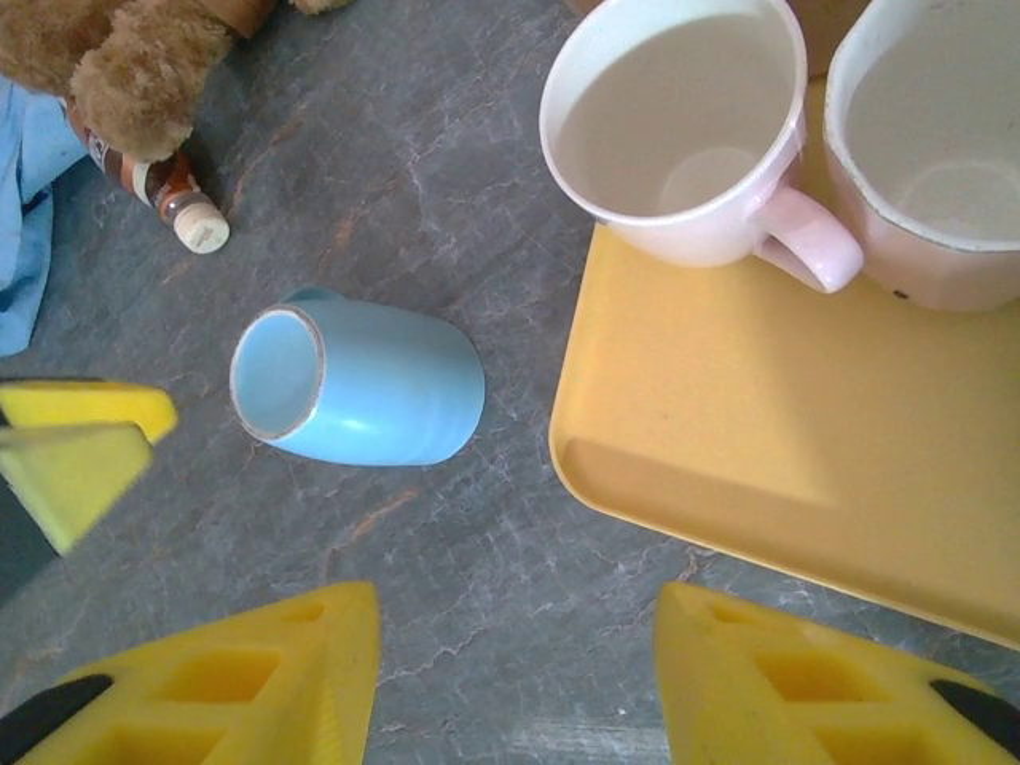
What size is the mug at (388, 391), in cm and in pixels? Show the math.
Actual span: about 12.2 cm
Opposite edges: (235, 353), (481, 414)
Span in the image = sqrt((481 - 235)^2 + (414 - 353)^2) = 253 px
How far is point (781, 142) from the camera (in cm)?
17.1
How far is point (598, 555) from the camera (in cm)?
29.3
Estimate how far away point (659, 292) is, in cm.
28.8
